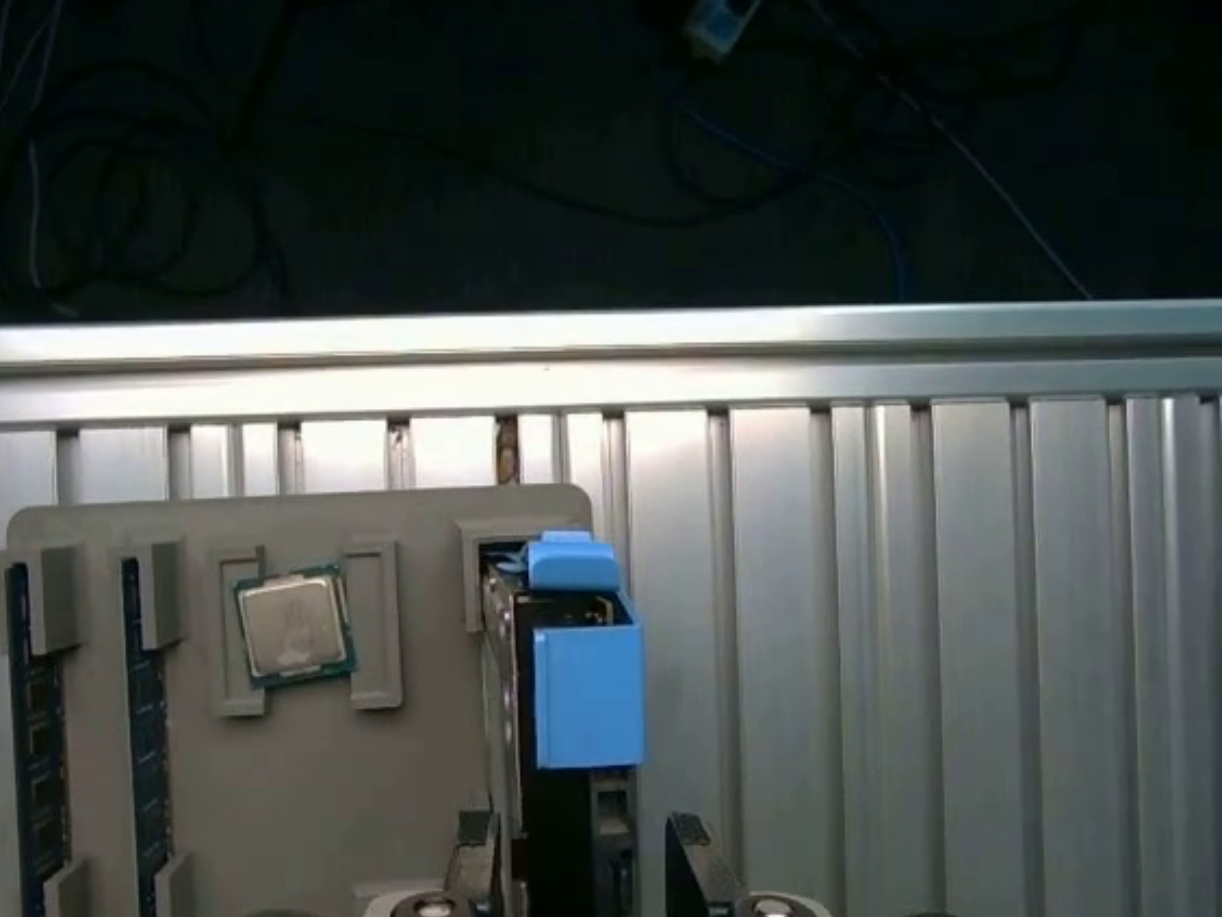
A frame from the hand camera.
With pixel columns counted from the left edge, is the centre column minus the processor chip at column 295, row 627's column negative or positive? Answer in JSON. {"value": "positive"}
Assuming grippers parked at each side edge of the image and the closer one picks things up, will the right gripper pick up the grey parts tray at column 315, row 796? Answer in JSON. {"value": "no"}
